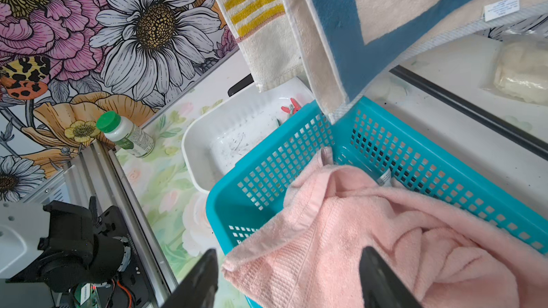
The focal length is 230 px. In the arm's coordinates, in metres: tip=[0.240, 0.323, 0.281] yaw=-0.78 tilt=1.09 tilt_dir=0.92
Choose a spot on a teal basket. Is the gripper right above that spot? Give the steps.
Teal basket: at (373, 142)
Spot straight below the gripper: (331, 283)
Error right in the picture ≈ 0.078 m
Error up in the picture ≈ 0.169 m
Picture right, in the arm's axes = (cos(yaw), sin(yaw)) = (cos(-0.78), sin(-0.78)) = (0.711, -0.703)
Picture up, in the arm's axes = (-sin(yaw), cos(yaw)) = (0.703, 0.711)
Move = error right × picture right + error up × picture up = 0.078 × (0.711, -0.703) + 0.169 × (0.703, 0.711) = (0.174, 0.065) m
Goal = tip + move = (0.240, 0.323) + (0.174, 0.065) = (0.414, 0.388) m
Length of the move = √(0.174² + 0.065²) = 0.186 m
Lined up (within 0.02 m)? 0.186 ≥ 0.02, so no
